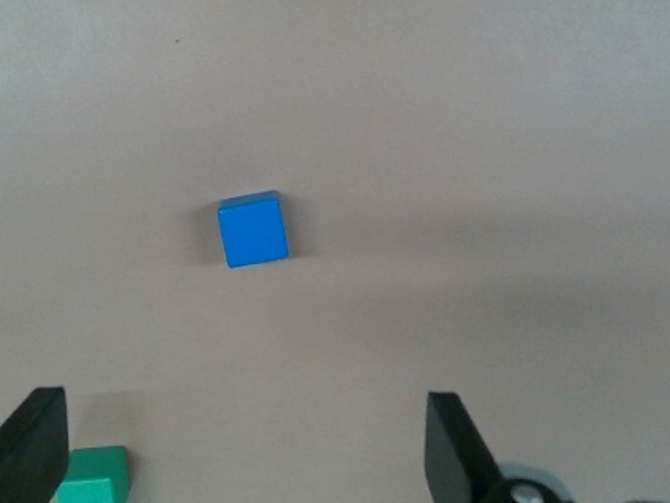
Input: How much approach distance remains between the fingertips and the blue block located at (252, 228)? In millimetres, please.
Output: 328mm
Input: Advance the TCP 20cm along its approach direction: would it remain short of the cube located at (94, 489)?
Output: yes
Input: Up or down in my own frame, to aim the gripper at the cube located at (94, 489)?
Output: down
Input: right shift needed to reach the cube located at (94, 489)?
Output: no
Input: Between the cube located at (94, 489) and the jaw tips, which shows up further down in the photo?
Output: the cube located at (94, 489)
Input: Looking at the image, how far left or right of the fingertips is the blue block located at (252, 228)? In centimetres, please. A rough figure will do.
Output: 2cm left
